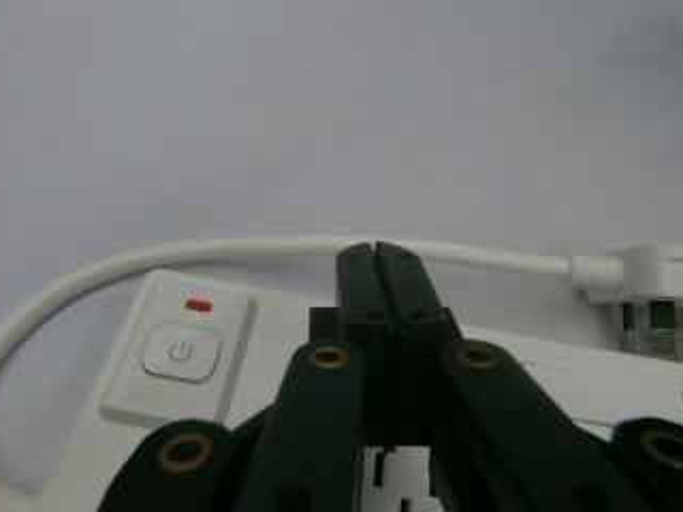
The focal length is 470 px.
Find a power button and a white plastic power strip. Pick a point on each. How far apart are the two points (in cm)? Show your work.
Power button: at (182, 353), depth ≈ 11.5 cm
White plastic power strip: at (212, 333), depth ≈ 11.9 cm
Difference in the image plane ≈ 0.8 cm
Depth difference = 11.9 − 11.5 = 0.4 cm
Distance = √(difference in the image plane² + depth difference²) = √(0.8² + 0.4²) = 0.9 cm
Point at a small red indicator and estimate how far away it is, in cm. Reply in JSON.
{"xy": [197, 304], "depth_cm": 12.3}
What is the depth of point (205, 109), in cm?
21.1
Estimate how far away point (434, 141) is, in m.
0.213
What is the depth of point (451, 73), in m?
0.248
